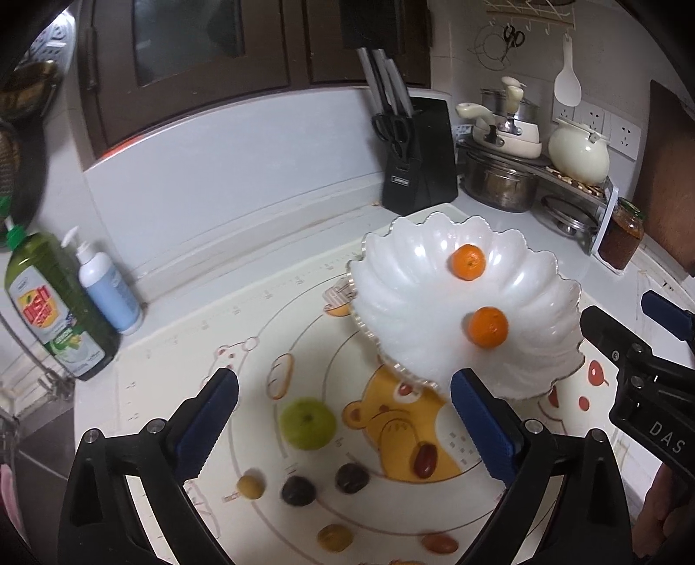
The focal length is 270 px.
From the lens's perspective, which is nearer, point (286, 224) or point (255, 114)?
point (255, 114)

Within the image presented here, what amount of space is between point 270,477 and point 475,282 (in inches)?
13.52

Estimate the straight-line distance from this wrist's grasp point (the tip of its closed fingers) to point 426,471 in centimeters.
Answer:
13.7

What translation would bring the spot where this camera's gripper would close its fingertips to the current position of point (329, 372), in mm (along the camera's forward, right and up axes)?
(141, -15, -46)

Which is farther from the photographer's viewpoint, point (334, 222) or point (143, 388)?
point (334, 222)

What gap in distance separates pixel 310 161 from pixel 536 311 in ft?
1.417

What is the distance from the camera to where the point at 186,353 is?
0.294 m

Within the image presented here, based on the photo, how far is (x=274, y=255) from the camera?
432mm

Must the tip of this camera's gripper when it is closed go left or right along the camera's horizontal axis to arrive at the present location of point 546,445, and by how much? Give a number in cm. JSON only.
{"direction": "right", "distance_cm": 6.0}

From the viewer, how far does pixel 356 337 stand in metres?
0.303

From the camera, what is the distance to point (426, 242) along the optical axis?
0.360 meters

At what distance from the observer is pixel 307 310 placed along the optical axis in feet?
1.105

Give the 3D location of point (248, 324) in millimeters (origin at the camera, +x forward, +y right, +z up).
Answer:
(324, -122, -38)

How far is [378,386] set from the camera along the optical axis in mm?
256

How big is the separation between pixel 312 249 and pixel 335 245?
0.040 m

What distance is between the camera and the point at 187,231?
1.215ft

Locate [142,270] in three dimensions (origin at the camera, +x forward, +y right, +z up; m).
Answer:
(0.347, -0.332, 0.042)

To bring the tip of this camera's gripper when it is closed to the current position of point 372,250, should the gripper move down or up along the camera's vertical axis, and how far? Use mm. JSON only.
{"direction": "up", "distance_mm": 90}

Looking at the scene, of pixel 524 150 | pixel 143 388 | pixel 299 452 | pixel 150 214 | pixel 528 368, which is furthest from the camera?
pixel 524 150

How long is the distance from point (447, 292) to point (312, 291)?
18.2 centimetres

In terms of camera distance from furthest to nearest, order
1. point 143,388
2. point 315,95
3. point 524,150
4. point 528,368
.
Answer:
point 524,150
point 315,95
point 143,388
point 528,368

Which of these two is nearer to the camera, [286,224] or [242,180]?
[242,180]

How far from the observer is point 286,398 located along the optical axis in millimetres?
251

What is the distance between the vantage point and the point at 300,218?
18.59 inches

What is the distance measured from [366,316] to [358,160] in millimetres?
371

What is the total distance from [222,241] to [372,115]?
37.0 cm

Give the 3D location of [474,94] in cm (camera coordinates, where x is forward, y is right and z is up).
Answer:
(50.7, 35.5, 54.7)
